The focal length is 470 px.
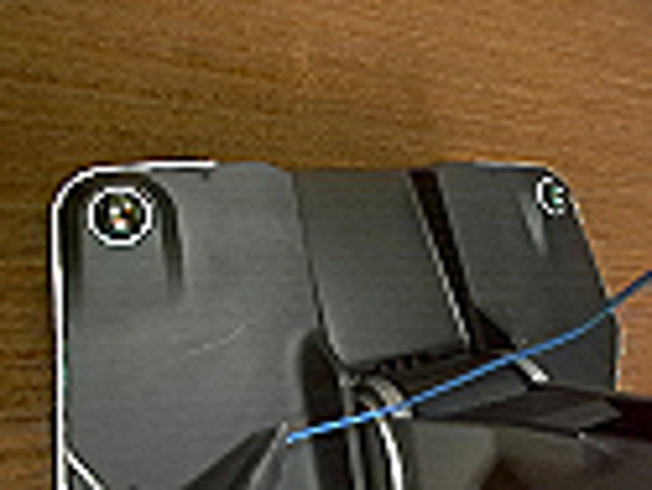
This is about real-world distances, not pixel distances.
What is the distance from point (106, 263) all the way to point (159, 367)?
104mm

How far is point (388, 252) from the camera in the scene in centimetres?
57.2

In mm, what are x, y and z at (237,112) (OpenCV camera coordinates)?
(-131, -199, 715)

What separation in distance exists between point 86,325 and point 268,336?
0.510 feet

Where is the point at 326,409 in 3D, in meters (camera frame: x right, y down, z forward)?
(0.000, 0.154, 0.445)

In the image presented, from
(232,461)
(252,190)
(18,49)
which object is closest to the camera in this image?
(232,461)

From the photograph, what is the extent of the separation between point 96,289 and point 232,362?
0.134 meters

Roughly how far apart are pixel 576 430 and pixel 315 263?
0.323m

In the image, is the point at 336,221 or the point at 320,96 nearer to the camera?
the point at 336,221

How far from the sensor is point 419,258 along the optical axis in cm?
58.5

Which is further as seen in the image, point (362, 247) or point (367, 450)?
point (362, 247)

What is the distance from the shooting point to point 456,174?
1.986ft

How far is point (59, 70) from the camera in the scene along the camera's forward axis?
747 mm

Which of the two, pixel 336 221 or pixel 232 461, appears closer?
pixel 232 461

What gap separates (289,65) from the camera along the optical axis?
0.780 meters

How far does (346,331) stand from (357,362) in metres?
0.035

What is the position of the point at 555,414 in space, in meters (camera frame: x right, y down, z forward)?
(0.157, 0.116, 0.315)

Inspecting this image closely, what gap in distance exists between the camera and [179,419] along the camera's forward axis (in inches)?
16.46

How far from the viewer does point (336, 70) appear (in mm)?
781

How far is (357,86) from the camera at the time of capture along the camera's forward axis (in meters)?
0.766

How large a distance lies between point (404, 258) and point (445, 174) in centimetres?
12.3

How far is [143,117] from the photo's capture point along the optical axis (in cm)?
72.4

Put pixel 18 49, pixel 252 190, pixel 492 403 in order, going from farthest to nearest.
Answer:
pixel 18 49 > pixel 252 190 > pixel 492 403
